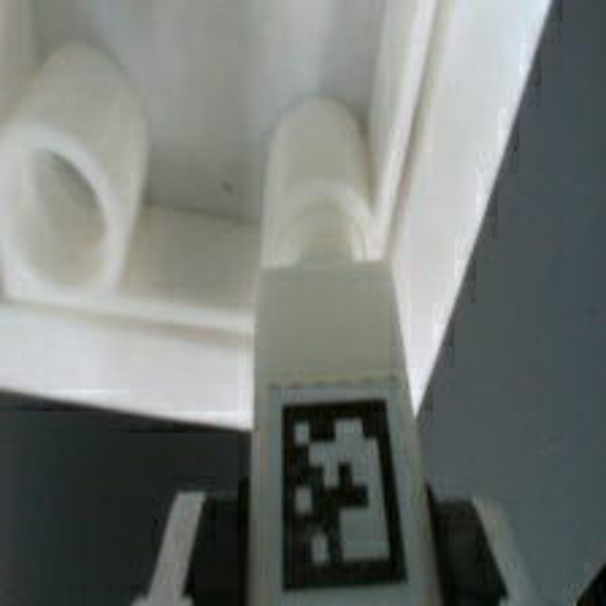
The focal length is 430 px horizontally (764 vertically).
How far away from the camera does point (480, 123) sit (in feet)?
0.33

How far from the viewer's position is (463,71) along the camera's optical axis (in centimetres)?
9.6

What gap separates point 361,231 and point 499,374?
98 mm

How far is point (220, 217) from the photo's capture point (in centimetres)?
14.2

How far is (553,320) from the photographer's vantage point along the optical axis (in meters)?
0.17

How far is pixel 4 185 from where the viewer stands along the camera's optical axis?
4.19 inches

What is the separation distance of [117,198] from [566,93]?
5.15 inches

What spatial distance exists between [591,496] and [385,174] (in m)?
0.19

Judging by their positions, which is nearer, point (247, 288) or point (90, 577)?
point (247, 288)

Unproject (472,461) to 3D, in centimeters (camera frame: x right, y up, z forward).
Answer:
(7.9, -4.4, 20.5)

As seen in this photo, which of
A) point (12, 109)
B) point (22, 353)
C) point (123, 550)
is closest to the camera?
point (12, 109)

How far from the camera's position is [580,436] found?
0.20 meters

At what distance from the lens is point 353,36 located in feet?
0.39

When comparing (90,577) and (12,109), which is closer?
(12,109)

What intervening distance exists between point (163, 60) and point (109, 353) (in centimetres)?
5.1

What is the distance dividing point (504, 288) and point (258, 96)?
101mm

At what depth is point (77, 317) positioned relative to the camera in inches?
4.81

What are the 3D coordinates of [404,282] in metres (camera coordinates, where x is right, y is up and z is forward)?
(0.027, 0.002, 0.120)

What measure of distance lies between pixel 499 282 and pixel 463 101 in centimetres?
7.4

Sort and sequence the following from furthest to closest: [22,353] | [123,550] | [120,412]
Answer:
[123,550], [120,412], [22,353]

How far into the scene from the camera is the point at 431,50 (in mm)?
95

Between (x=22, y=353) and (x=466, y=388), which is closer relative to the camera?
(x=22, y=353)

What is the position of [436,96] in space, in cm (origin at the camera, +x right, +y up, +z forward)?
(3.0, 2.6, 9.9)
